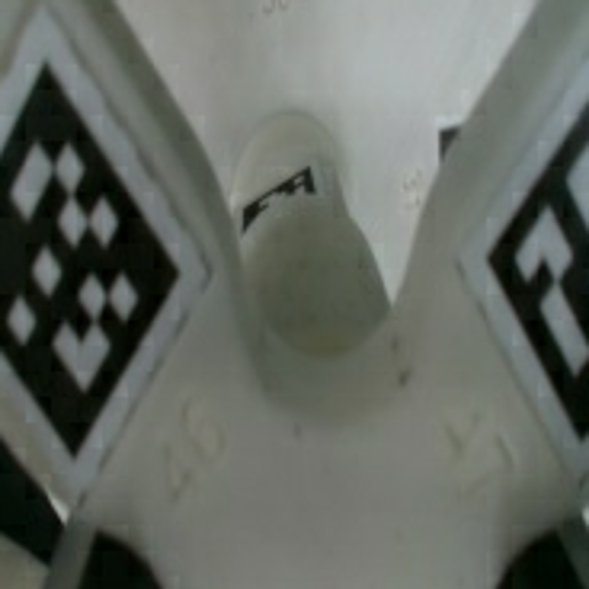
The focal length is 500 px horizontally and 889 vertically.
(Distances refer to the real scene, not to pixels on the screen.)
(1) Estimate the distance that separates pixel <283, 164> and pixel <363, 193>. Tell me briefly.
Solution: Roughly 3.8 cm.
(2) Estimate depth: pixel <344, 180>. Tell me briefly.
Solution: About 17.5 cm from the camera.
(3) How far is pixel <363, 193> from me, looking through this camera? Tell me briefly.
Solution: About 17.7 cm from the camera.
(4) Which object, pixel <283, 164> or pixel <408, 196>, has more distance to the camera? Tell me briefly.
Solution: It's pixel <408, 196>.
(5) Say the depth of pixel <17, 545>. Tell me briefly.
Solution: It's about 20.1 cm away.
(6) What depth would a depth sensor at the camera report for pixel <209, 27>? Tell me briefly.
Solution: About 16.1 cm from the camera.
(7) How far into the scene is pixel <376, 209>, counting from the camera? Tell me briefly.
Solution: Around 17.8 cm.
